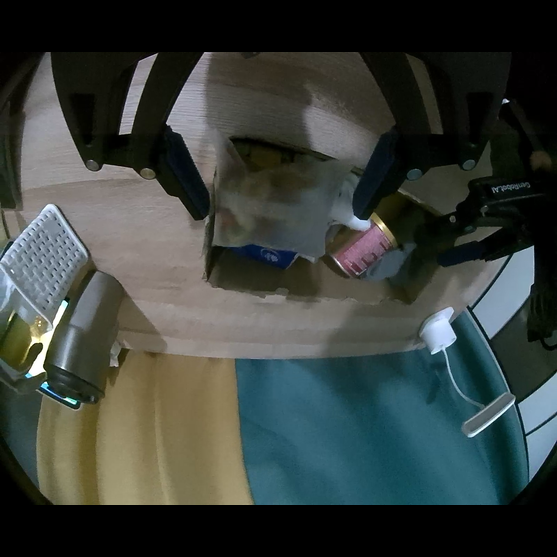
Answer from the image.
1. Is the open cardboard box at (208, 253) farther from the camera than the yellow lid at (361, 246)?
Nope.
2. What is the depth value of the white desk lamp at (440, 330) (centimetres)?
42.7cm.
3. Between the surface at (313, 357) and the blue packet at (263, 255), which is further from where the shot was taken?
The surface at (313, 357).
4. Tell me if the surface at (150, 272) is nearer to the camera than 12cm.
Nope.
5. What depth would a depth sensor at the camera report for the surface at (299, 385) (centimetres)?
40.8cm.
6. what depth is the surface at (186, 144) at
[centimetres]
15.2cm.
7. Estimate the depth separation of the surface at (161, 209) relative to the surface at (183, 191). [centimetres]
10.5cm.
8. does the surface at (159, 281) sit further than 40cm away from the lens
Nope.
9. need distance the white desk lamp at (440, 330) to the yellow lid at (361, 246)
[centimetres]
43.5cm.
